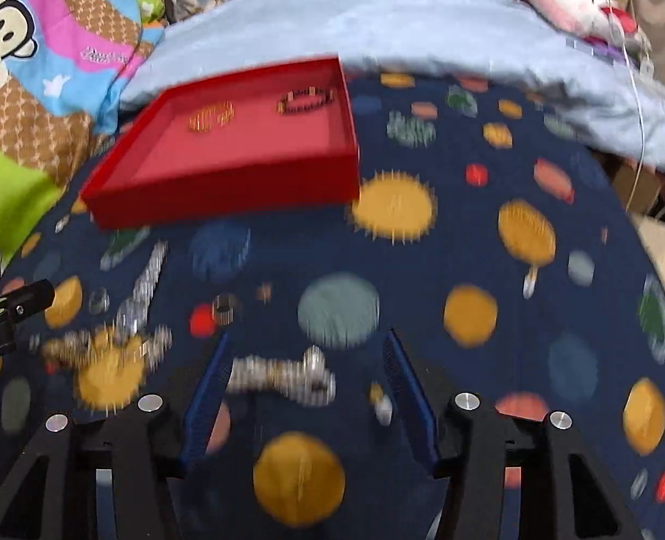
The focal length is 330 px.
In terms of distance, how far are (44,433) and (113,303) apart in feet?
0.631

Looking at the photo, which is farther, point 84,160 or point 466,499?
point 84,160

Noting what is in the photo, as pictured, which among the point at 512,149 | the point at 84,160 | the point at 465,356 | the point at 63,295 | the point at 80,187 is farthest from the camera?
the point at 84,160

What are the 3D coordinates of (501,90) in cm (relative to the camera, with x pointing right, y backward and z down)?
(24.6, -38.4, -25.0)

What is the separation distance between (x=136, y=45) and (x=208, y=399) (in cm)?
79.6

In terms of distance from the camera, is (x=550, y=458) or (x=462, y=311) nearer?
(x=550, y=458)

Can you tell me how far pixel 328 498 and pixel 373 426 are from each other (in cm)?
4.4

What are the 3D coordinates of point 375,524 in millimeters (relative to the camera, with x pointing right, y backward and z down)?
(23, -127, 122)

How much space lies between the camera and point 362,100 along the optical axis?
0.367 meters

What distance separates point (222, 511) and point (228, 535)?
0.014 meters

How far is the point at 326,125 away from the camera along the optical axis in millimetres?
334

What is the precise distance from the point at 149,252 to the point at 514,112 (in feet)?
1.426

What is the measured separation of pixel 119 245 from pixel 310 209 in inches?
6.80

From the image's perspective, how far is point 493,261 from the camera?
212 mm

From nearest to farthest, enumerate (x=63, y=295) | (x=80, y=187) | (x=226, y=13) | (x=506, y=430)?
1. (x=506, y=430)
2. (x=63, y=295)
3. (x=80, y=187)
4. (x=226, y=13)

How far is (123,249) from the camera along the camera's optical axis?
0.820 ft

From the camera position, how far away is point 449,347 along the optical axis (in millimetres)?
180

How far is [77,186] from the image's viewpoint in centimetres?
33.8

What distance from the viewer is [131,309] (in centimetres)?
21.1

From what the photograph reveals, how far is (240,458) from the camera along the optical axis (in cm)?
15.1

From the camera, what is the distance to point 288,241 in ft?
0.782

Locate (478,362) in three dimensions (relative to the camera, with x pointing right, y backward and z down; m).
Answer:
(0.083, -0.172, 0.052)

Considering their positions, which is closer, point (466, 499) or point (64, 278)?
point (466, 499)
